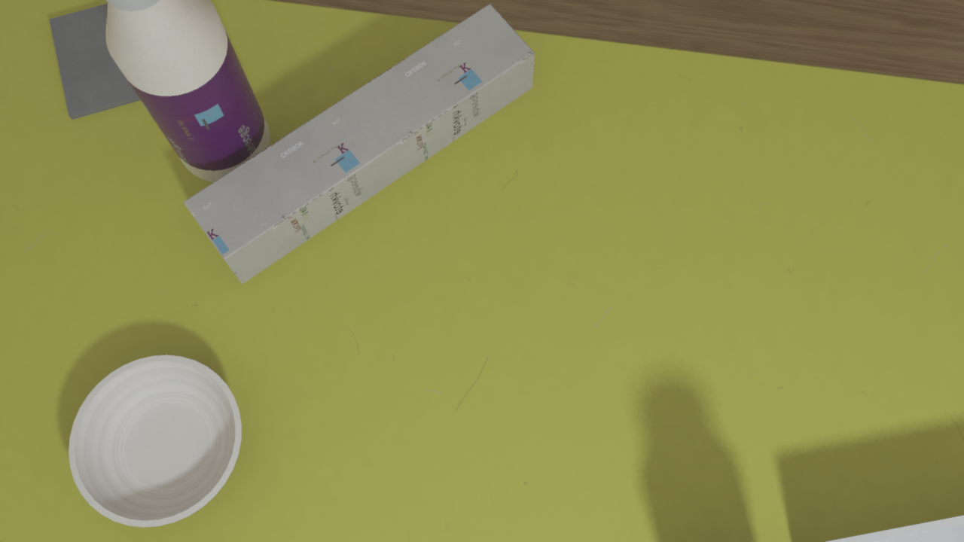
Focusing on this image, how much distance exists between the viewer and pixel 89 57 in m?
0.56

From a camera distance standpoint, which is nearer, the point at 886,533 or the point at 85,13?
the point at 886,533

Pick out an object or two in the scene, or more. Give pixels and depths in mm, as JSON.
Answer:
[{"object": "box", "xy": [363, 143], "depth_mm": 506}]

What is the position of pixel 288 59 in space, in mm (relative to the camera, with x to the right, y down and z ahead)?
(-115, -126, 569)

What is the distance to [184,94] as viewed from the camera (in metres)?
0.45

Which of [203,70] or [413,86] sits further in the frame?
[413,86]

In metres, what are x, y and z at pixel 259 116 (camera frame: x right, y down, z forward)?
(-0.122, -0.085, 0.525)

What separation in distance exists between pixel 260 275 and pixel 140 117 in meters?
0.12

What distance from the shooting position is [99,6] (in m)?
0.58

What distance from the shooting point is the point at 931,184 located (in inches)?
21.12

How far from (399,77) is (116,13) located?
15.4 centimetres

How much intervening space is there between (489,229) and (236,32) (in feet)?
0.65

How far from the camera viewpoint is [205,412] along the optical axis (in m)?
0.49

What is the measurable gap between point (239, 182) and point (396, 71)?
10.3 centimetres

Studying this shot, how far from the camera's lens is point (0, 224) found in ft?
1.75

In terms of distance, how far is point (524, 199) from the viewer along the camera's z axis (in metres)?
0.54

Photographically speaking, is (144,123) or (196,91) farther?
(144,123)

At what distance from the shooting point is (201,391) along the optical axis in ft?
1.61
